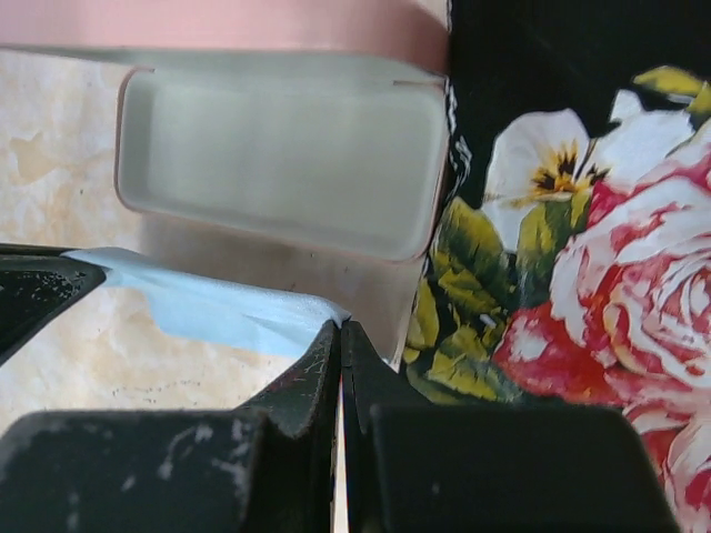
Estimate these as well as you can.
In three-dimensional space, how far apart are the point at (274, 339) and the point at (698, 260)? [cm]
14.2cm
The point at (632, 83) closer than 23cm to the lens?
yes
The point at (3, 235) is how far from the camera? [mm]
278mm
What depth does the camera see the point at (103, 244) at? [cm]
24.4cm
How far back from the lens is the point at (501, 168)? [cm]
12.6cm
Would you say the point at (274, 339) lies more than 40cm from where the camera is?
no
